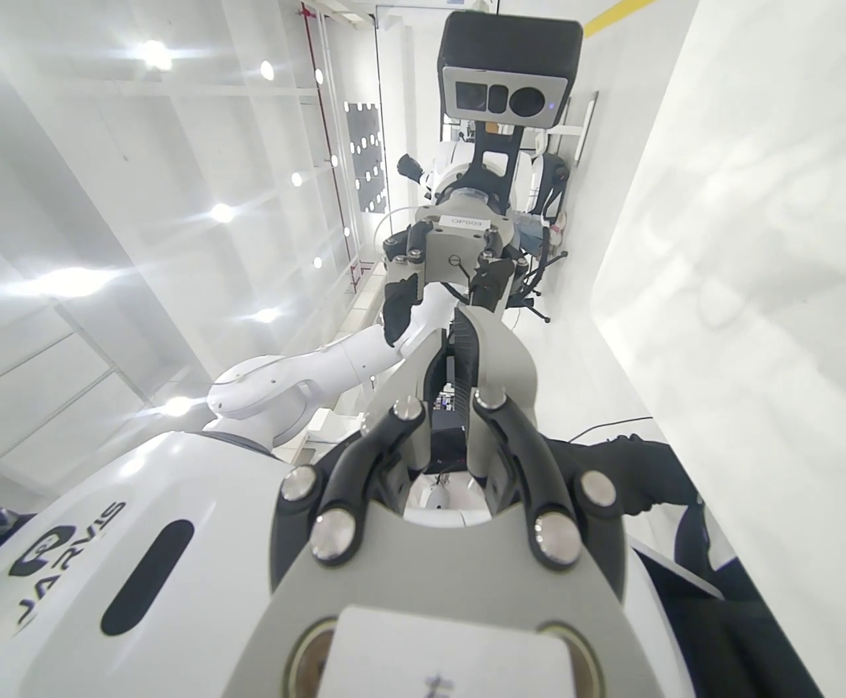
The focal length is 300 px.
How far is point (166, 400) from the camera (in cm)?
339.9
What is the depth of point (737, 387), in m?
0.261
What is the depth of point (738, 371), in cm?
26.1
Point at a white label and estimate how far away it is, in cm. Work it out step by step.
Pixel: (383, 653)
Endpoints: (330, 652), (567, 652)
Apparent size = 567 − 330 = 237 px
Real size ≈ 3.6 cm
Distance from the camera = focal length × real size ÷ apparent size = 300 × 3.6 ÷ 237 = 4.6 cm
